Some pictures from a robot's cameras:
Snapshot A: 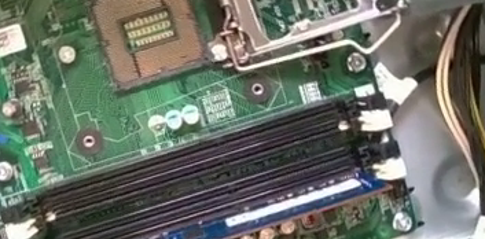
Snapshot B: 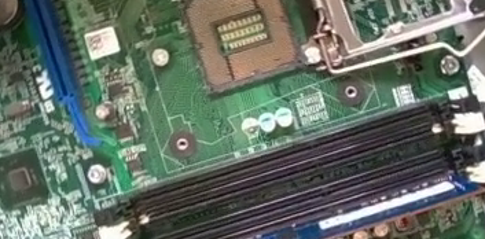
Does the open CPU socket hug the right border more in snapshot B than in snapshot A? yes
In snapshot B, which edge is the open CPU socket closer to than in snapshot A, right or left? right
